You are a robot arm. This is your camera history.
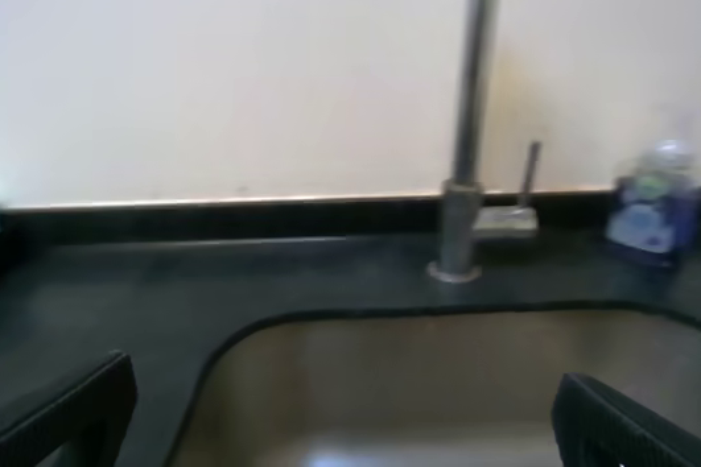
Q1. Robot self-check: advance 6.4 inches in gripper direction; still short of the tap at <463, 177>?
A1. Yes.

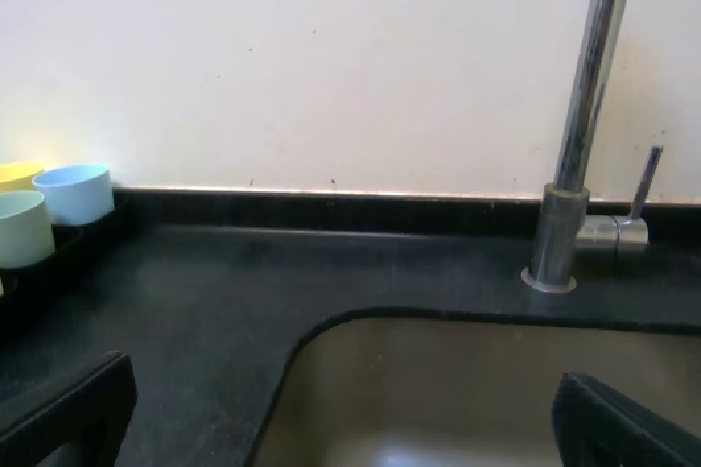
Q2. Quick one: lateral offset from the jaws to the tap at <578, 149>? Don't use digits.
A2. Eight inches to the right.

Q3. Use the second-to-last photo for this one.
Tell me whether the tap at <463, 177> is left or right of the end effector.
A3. Right.

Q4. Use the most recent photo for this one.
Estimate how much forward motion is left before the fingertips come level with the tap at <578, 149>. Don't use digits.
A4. Twelve inches.

